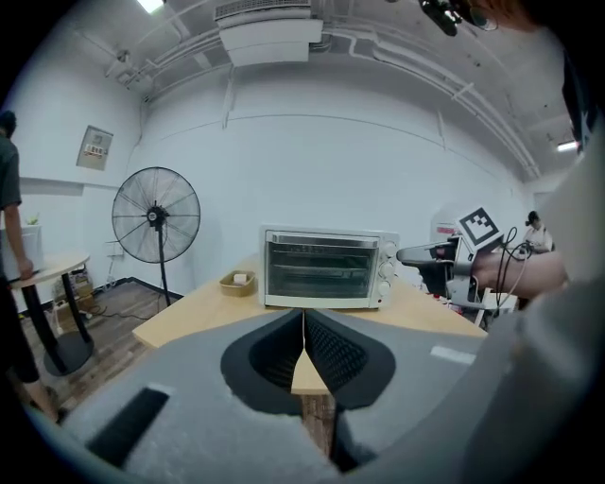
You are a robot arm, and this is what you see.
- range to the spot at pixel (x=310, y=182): 48.8 inches
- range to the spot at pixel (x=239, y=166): 48.8 inches
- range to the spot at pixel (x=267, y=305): 17.3 inches
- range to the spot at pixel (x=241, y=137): 47.7 inches
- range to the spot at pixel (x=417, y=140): 46.0 inches
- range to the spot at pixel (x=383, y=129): 46.3 inches
